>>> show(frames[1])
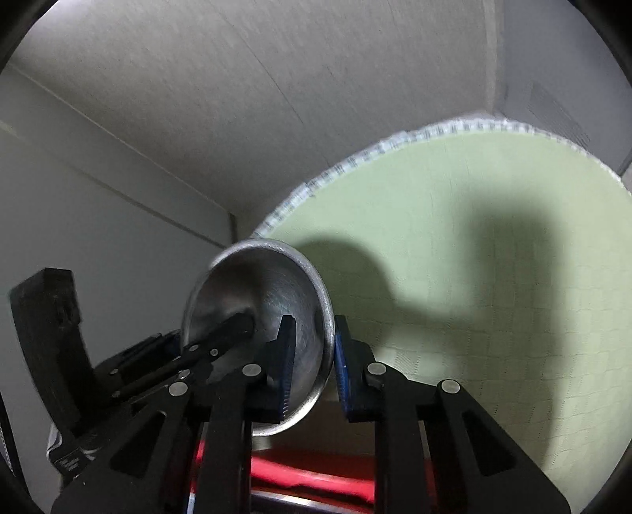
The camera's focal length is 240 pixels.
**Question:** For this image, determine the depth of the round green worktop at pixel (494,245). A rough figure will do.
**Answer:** approximately 0.12 m

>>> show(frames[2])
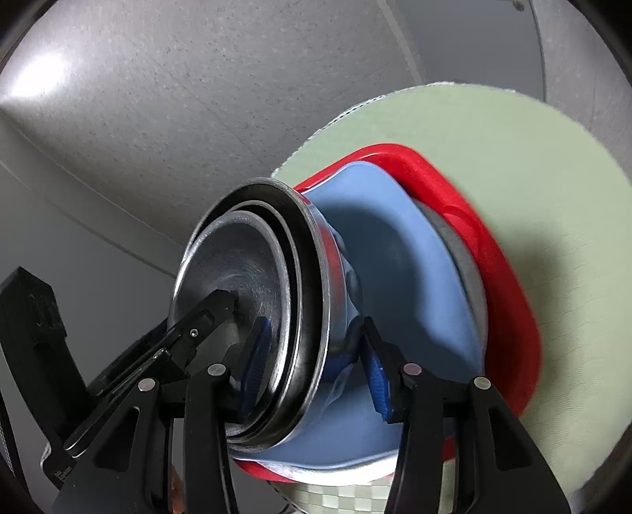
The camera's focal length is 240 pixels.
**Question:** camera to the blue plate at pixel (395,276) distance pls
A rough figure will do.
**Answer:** approximately 0.13 m

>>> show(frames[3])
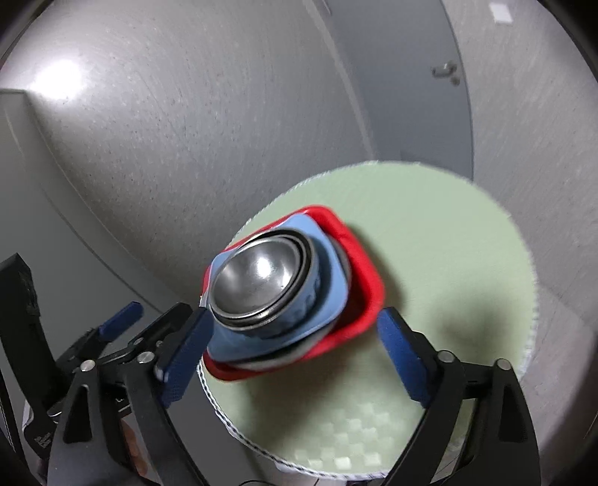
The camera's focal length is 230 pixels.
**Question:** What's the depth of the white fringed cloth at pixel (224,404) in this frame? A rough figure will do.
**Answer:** approximately 0.25 m

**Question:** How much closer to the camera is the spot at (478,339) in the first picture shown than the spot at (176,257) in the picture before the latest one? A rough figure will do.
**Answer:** 1.12 m

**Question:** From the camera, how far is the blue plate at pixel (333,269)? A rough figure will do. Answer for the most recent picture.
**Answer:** approximately 0.23 m

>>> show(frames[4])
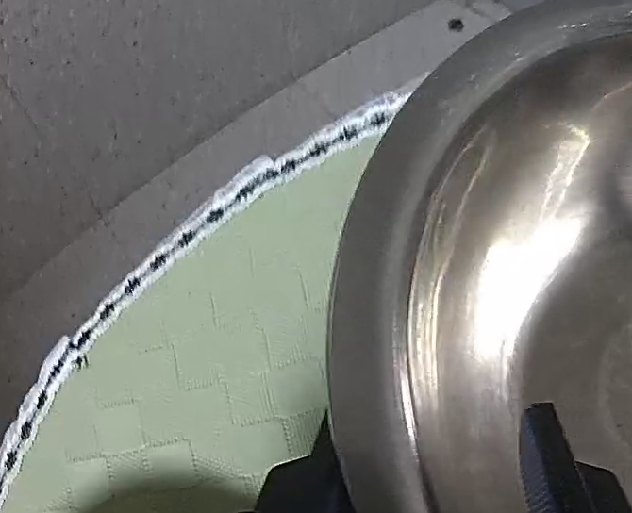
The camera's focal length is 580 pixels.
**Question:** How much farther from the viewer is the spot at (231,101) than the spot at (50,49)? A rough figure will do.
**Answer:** approximately 0.36 m

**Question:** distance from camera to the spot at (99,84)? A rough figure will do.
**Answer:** approximately 0.93 m

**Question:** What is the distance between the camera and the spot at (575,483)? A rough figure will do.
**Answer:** approximately 0.08 m

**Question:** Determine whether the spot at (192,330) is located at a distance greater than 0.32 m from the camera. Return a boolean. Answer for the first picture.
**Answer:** false

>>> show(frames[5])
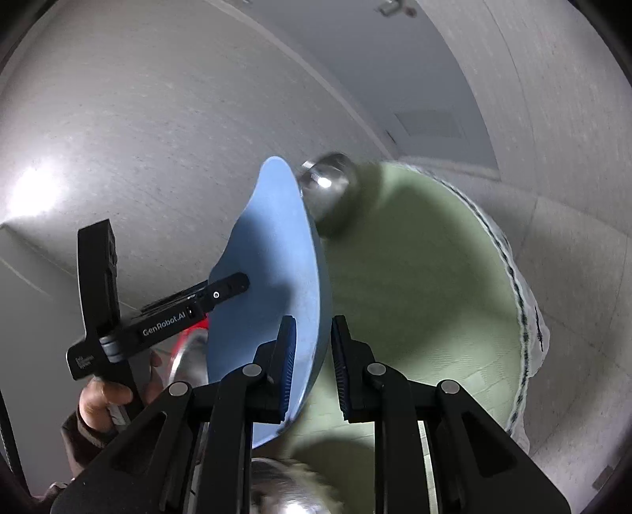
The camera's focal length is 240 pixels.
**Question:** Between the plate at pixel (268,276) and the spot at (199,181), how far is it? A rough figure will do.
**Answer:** approximately 1.25 m

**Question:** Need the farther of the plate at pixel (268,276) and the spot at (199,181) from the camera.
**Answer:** the spot at (199,181)

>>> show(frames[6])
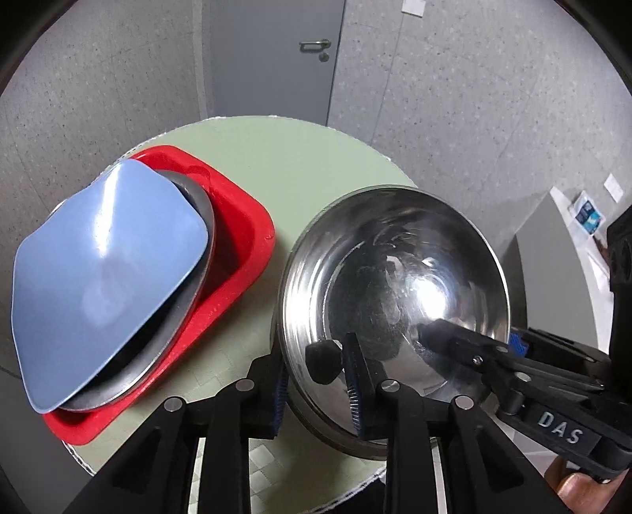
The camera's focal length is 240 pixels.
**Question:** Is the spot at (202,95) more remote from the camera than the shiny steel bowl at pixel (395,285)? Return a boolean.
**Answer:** true

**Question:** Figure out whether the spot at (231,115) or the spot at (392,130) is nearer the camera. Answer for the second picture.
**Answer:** the spot at (392,130)

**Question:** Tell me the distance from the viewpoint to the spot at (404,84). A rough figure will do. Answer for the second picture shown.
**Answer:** approximately 1.18 m

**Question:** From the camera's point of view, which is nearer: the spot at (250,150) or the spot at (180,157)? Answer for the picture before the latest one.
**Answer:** the spot at (180,157)

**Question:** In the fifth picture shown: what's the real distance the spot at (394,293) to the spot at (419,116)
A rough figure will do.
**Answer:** approximately 1.32 m

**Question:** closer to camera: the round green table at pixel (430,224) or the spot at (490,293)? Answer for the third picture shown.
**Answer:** the spot at (490,293)

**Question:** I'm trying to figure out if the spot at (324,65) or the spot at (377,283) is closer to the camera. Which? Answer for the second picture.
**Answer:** the spot at (377,283)

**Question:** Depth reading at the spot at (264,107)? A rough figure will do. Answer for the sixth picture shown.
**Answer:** approximately 1.07 m

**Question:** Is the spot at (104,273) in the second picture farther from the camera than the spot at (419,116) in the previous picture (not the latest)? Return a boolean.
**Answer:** false

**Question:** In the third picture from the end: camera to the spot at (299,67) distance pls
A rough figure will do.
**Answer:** approximately 1.22 m

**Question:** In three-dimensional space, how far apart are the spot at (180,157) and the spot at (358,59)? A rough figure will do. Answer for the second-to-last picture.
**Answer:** approximately 1.08 m

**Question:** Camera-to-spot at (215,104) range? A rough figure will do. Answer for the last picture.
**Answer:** approximately 1.15 m

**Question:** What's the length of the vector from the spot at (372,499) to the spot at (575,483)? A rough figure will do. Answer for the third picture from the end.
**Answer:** approximately 0.04 m

